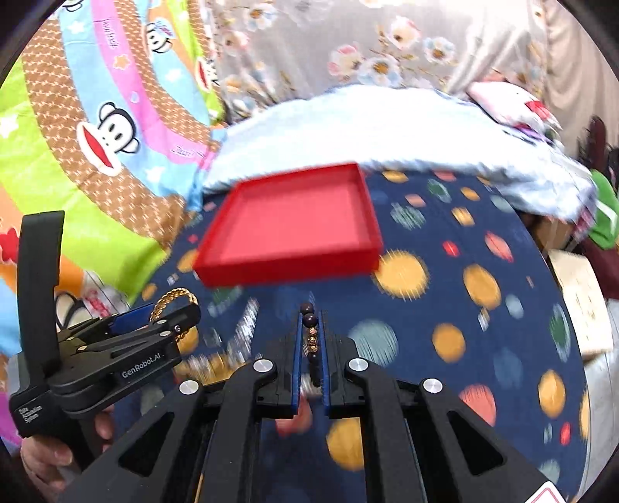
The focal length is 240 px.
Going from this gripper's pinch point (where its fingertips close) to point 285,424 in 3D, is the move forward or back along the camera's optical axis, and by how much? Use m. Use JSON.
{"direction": "forward", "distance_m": 0.052}

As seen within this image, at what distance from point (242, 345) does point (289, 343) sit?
180 millimetres

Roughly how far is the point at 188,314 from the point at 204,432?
0.426 ft

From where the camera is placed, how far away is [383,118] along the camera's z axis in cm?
67.6

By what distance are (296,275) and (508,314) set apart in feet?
0.868

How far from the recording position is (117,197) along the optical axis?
1.261ft

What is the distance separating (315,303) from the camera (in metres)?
0.273

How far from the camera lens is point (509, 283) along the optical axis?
8.91 inches

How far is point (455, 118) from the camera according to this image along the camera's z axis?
65.3 cm

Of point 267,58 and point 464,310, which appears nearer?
point 464,310

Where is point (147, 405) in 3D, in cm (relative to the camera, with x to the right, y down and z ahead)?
(-19.8, 17.6, 20.1)

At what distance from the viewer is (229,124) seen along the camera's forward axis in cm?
101.8

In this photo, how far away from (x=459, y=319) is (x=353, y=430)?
0.514 feet

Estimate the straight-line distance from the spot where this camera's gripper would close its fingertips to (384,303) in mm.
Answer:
149

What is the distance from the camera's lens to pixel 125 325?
0.522ft

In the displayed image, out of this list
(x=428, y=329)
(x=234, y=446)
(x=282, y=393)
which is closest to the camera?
(x=234, y=446)

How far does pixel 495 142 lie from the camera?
0.474 metres

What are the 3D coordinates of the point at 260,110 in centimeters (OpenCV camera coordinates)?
(-27.1, -80.5, 109.3)

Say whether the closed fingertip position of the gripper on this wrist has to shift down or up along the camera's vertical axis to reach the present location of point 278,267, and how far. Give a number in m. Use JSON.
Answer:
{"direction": "up", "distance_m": 0.028}

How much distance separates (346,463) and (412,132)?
704mm

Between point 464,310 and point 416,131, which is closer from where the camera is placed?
point 464,310

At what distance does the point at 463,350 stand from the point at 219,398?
0.227 meters

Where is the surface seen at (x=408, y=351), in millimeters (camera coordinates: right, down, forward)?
(96, 89, 209)

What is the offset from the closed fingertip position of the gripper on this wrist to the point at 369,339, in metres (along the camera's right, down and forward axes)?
(0.058, 0.044, 0.099)

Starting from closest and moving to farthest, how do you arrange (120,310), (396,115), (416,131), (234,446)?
(234,446) → (120,310) → (416,131) → (396,115)

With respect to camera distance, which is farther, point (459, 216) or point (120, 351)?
point (459, 216)

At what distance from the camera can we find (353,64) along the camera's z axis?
0.846m
